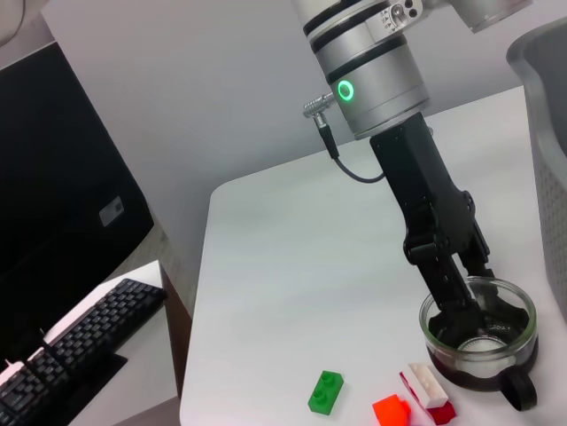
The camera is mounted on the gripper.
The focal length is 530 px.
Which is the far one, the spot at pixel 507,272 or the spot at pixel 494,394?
Farther: the spot at pixel 507,272
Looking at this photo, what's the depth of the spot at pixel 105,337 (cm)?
Depth: 85.4 cm.
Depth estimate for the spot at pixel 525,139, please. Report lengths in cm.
Roughly 61.0 cm from the viewpoint.
